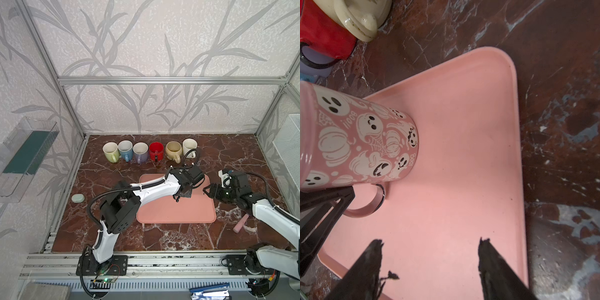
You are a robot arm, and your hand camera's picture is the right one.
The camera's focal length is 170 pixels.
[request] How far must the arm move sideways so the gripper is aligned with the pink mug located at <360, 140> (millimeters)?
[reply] 59mm to the left
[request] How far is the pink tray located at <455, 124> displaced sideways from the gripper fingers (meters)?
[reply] 0.027m to the right
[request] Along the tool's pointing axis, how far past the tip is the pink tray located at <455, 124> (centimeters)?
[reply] around 10.7cm
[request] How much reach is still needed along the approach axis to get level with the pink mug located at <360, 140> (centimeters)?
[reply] around 7.1cm
